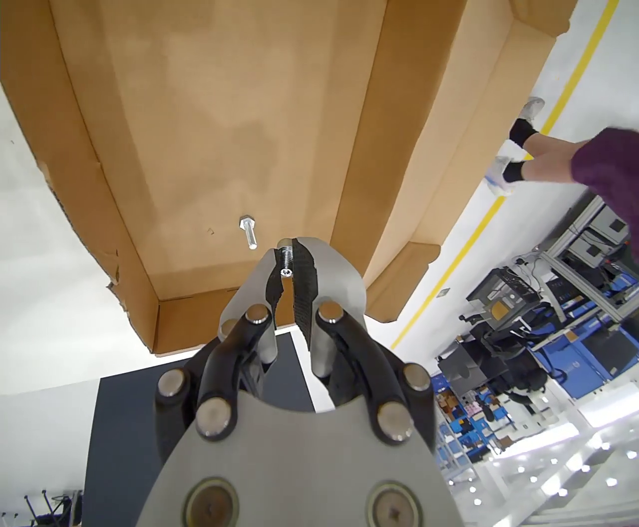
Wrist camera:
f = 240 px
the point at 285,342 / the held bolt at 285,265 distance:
98 centimeters
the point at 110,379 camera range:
85 centimeters
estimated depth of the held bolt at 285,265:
13 centimeters
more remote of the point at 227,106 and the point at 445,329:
the point at 445,329
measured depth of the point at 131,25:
13 centimeters
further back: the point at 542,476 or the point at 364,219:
the point at 542,476
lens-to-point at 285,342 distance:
103 centimeters
